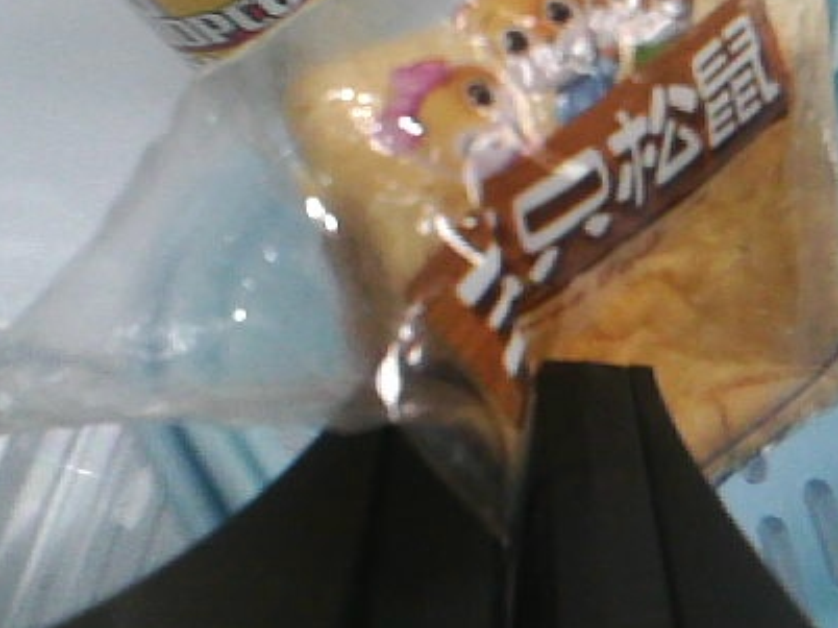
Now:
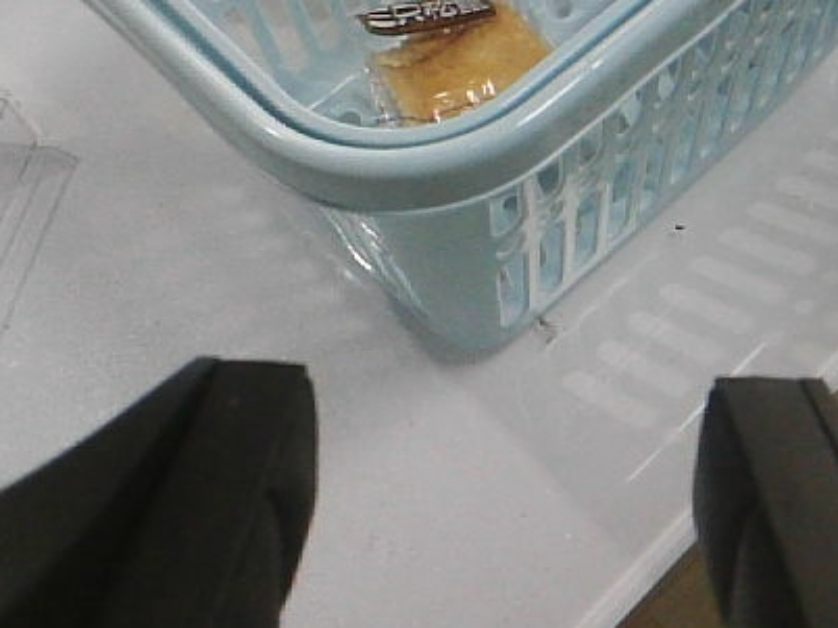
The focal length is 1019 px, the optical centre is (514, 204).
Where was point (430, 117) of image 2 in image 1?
hidden
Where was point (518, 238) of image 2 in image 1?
out of view
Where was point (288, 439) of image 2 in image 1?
on the gripper
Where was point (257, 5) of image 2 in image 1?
hidden
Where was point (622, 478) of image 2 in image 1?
out of view
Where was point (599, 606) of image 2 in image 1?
out of view
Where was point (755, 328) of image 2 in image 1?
out of view
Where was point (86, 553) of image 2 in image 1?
on the gripper
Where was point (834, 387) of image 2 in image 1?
out of view
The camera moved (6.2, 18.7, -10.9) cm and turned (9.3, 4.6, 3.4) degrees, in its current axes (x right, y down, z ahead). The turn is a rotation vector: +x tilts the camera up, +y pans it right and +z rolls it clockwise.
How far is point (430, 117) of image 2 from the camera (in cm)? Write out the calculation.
In image 1: hidden, so can't triangulate
Depth ≈ 42.6 cm
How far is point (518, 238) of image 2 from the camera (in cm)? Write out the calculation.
In image 1: out of view, so can't triangulate
Depth ≈ 35.1 cm
